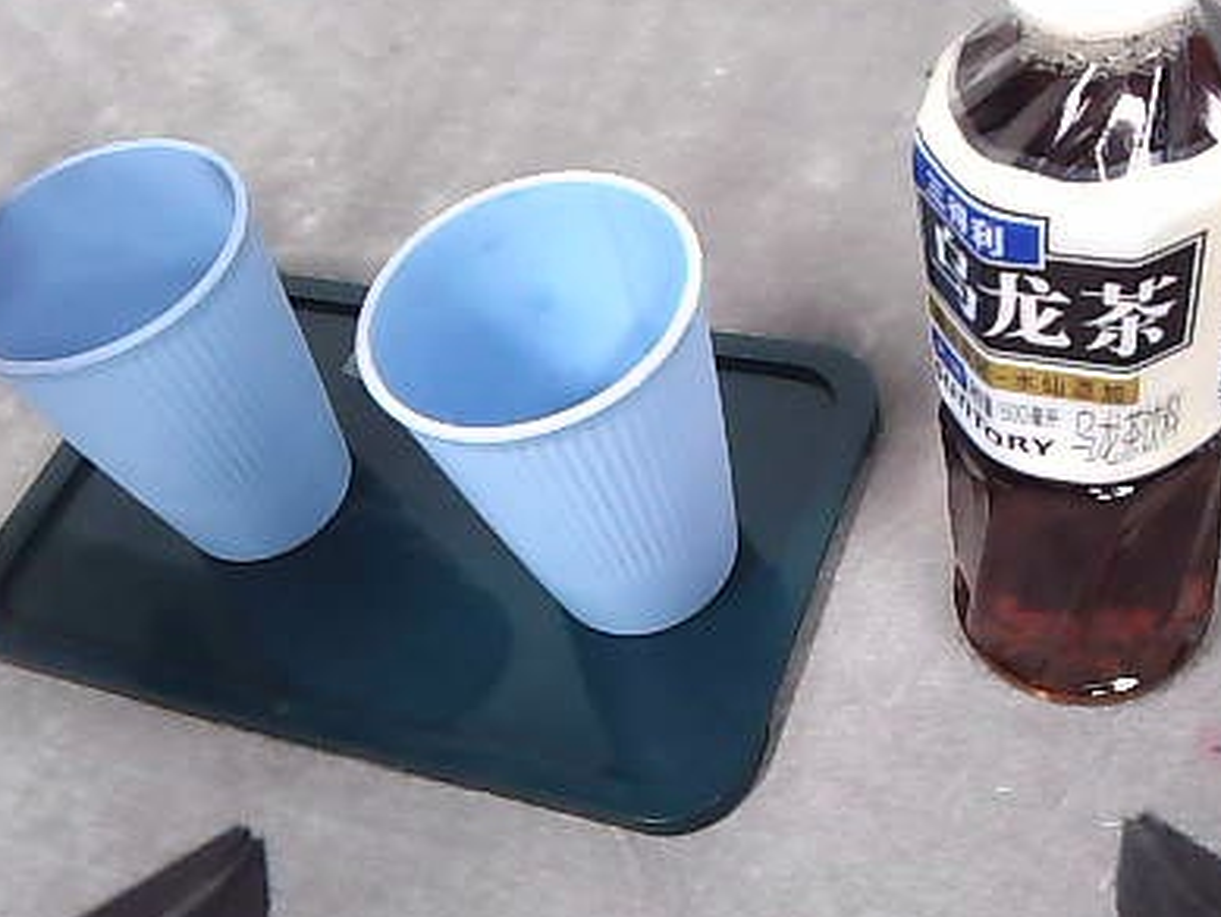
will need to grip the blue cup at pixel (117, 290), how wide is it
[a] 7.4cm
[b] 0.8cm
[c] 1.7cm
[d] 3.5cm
[a]
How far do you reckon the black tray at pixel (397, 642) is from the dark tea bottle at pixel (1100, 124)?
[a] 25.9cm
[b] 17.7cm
[a]
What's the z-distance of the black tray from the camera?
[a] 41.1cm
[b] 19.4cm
[a]
